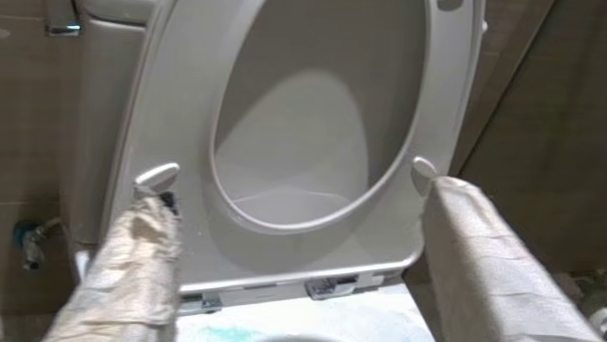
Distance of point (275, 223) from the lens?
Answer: 669 millimetres
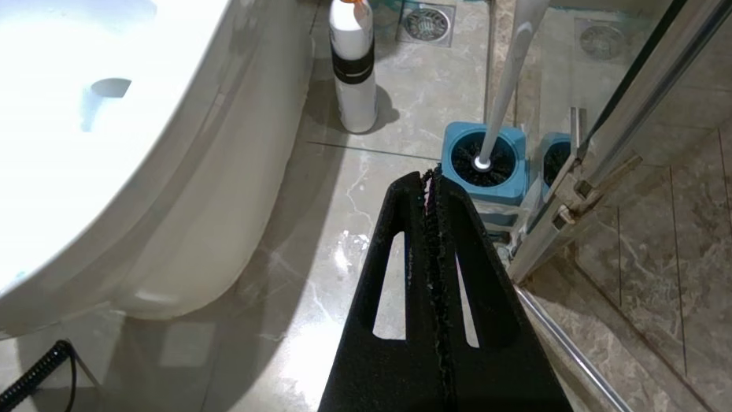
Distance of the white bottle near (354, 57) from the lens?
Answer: 662 millimetres
